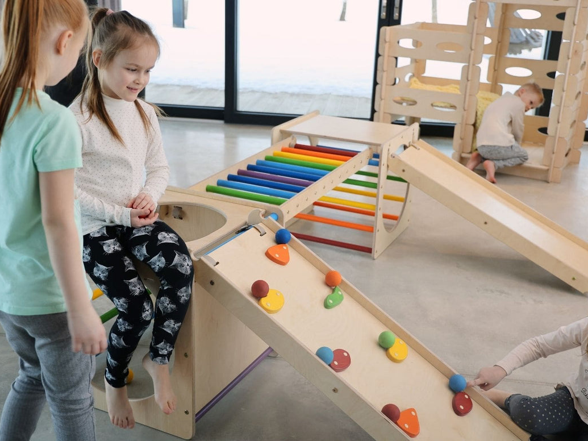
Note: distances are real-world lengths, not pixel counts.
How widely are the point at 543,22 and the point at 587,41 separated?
0.42 metres

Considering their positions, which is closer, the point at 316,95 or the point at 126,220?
the point at 126,220

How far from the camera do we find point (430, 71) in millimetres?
4923

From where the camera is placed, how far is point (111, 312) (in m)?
2.00

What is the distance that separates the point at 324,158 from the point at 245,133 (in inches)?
83.6

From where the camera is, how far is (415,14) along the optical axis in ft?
15.6

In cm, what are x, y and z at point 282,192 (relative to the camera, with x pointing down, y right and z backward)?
(-10, -4, -234)

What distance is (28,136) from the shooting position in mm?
1017

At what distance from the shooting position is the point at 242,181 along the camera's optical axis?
2451mm

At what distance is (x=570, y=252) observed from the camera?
8.74 ft

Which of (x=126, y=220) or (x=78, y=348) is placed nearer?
(x=78, y=348)

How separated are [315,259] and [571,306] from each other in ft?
3.84

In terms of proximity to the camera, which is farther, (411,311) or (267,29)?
(267,29)

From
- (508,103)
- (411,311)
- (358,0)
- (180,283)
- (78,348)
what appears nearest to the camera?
(78,348)

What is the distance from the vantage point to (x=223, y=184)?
7.73 ft

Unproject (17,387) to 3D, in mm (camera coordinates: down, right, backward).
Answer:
(326, -539, -1273)

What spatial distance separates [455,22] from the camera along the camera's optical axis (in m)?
4.77

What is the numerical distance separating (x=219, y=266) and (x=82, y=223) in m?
0.35

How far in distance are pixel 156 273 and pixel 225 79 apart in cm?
365

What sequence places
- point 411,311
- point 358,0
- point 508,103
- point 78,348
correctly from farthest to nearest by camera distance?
point 358,0
point 508,103
point 411,311
point 78,348

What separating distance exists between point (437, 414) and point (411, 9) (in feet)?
12.3

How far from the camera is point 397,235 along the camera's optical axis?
3100 millimetres

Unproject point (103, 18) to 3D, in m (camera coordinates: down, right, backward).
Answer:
(-0.48, -0.46, -1.57)
